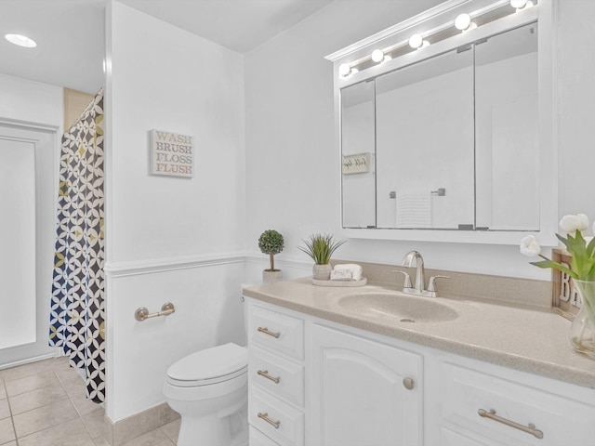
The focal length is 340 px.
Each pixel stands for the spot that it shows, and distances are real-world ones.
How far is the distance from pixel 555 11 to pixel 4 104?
12.0 feet

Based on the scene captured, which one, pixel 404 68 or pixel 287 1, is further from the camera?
pixel 287 1

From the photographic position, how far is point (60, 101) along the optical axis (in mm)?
3057

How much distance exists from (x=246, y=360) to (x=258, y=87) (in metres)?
1.79

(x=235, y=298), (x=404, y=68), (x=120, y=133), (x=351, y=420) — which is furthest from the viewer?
(x=235, y=298)

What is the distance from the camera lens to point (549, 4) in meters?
1.16

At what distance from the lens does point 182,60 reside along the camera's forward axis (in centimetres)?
218

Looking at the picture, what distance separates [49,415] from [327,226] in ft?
6.96

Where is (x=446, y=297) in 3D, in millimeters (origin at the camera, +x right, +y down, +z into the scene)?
(612, 307, 1391)

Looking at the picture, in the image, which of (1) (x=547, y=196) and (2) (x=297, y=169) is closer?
(1) (x=547, y=196)

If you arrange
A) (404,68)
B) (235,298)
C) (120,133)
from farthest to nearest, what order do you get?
(235,298) > (120,133) > (404,68)

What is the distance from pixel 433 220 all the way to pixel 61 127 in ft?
10.7

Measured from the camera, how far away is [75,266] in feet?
8.02

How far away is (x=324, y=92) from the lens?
1.95 m

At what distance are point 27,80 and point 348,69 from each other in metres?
2.82

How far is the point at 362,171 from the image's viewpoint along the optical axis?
172 centimetres

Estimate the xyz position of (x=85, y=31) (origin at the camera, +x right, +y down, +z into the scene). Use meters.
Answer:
(-1.36, -1.23, 2.17)

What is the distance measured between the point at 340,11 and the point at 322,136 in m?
0.68

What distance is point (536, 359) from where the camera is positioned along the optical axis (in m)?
0.77

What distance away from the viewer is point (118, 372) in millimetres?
1887

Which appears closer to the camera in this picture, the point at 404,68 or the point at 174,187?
the point at 404,68

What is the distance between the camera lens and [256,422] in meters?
1.49

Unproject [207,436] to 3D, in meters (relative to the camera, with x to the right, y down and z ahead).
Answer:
(-0.44, 1.05, 1.67)
